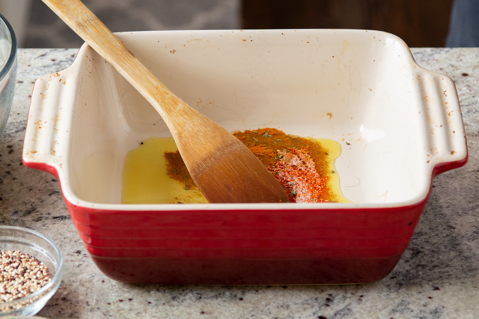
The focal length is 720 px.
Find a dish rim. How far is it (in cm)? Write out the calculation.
Position in the image: (246, 206)
Edges: (28, 166), (464, 162)
Apparent size = √((464 - 28)² + (166 - 162)²) = 436 px
Physical size ≈ 24.0 cm
Distance = focal length × physical size / apparent size = 720 × 24.0 / 436 = 39.6 cm
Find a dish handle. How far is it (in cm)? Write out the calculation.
Position in the image: (50, 122)
Edges: (41, 168), (60, 71)
Apparent size = √((60 - 41)² + (168 - 71)²) = 99 px
Physical size ≈ 6.2 cm
Distance = focal length × physical size / apparent size = 720 × 6.2 / 99 = 45.1 cm
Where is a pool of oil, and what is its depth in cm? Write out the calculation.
Position in the image: (171, 190)
Edges: (123, 176), (335, 170)
Apparent size = √((335 - 123)² + (176 - 170)²) = 212 px
Physical size ≈ 15.9 cm
Distance = focal length × physical size / apparent size = 720 × 15.9 / 212 = 54.0 cm
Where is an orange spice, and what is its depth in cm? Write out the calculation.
Position in the image: (280, 162)
Edges: (166, 152), (333, 172)
Apparent size = √((333 - 166)² + (172 - 152)²) = 168 px
Physical size ≈ 12.8 cm
Distance = focal length × physical size / apparent size = 720 × 12.8 / 168 = 54.9 cm
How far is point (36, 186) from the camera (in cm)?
52.3
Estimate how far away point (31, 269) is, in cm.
46.0
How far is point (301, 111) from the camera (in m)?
0.577
